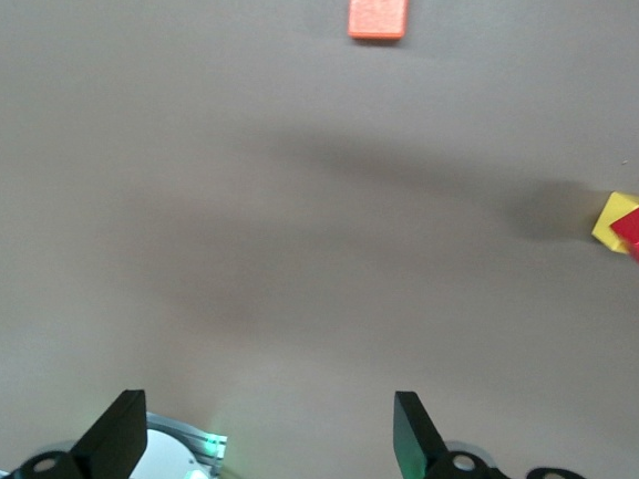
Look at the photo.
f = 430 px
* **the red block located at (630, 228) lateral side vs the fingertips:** Right.
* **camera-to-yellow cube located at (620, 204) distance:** 43.2 cm.
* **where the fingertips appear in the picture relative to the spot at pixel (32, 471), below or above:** Above.
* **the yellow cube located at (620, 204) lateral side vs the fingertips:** Right.
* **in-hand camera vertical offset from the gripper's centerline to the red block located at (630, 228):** Up 5.2 cm.
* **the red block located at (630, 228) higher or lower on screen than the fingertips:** Higher.
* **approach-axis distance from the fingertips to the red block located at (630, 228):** 23.0 cm.
